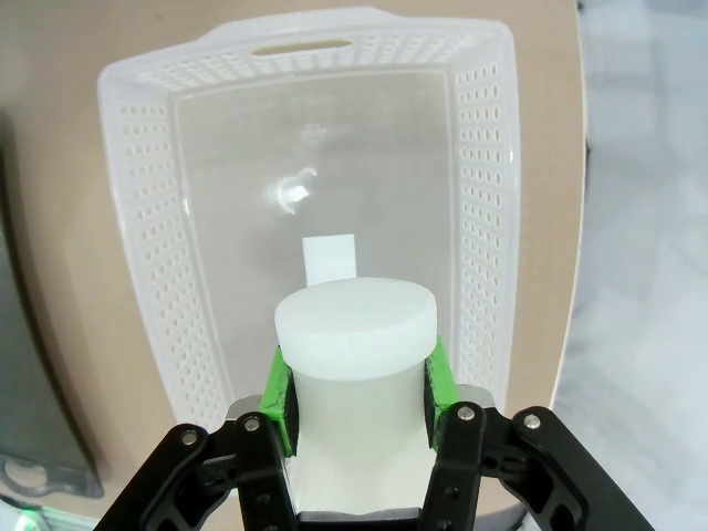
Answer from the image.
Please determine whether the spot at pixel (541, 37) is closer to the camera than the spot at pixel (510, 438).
no
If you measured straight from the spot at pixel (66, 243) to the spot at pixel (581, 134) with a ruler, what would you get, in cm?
40.4 cm
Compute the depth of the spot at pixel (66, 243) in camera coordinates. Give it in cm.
25.6 cm
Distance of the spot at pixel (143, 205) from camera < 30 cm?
yes
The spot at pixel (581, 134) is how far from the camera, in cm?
25.8 cm
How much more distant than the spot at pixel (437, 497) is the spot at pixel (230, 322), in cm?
20.7 cm
